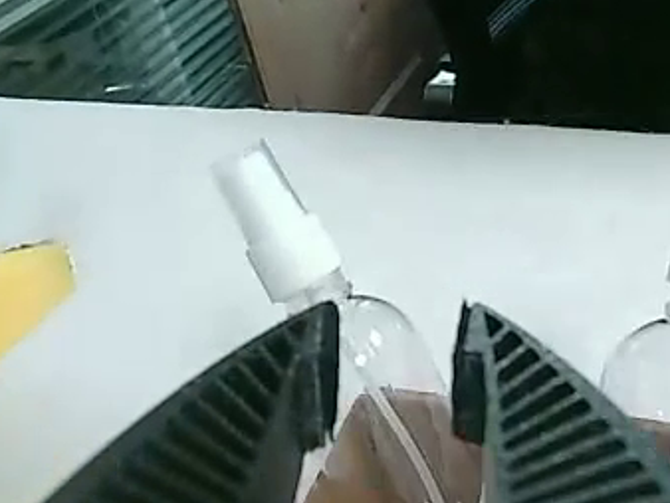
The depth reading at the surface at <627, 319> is 35.3 cm.
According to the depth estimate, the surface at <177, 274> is 44.0 cm from the camera.
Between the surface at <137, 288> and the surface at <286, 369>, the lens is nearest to the surface at <286, 369>.
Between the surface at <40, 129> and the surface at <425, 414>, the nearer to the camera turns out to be the surface at <425, 414>.
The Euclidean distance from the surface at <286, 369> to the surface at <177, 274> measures 32.6 cm.
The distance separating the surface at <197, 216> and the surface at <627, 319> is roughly 23.2 cm.
